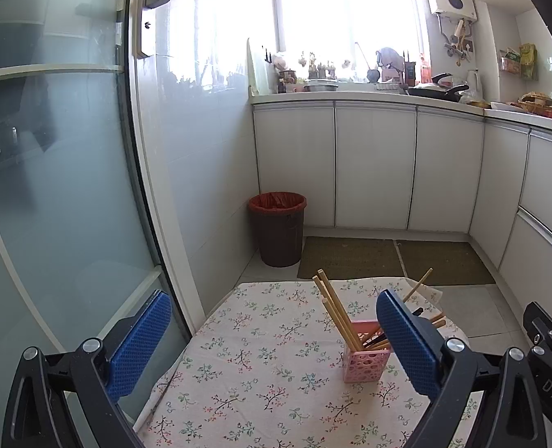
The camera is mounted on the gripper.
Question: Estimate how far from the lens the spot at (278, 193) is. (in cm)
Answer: about 127.1 cm

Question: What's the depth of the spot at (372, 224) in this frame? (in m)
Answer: about 1.288 m

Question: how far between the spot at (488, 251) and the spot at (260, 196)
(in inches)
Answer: about 47.4 in

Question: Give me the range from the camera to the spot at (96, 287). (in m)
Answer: about 0.299 m

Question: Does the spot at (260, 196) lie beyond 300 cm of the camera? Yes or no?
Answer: no

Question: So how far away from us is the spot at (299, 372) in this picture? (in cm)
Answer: about 42.0 cm

